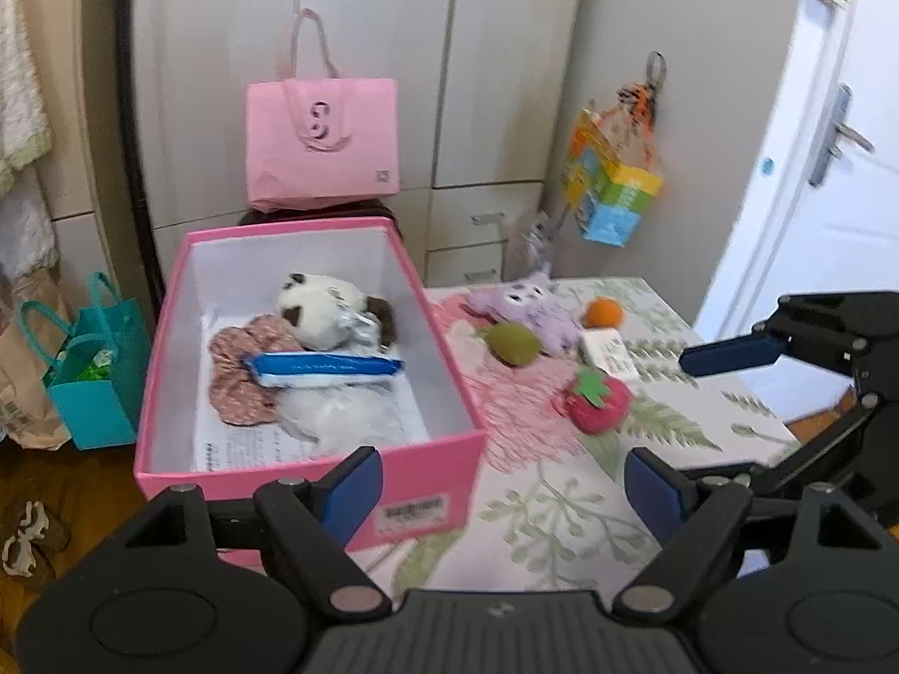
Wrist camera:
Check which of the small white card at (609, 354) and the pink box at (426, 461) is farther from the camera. the small white card
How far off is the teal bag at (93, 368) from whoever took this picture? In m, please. approximately 0.811 m
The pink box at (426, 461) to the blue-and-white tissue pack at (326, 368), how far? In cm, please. approximately 14.3 cm
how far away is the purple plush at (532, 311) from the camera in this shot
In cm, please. approximately 52.5 cm
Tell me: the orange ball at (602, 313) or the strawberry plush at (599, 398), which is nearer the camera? the strawberry plush
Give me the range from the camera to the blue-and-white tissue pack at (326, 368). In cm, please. approximately 37.0 cm
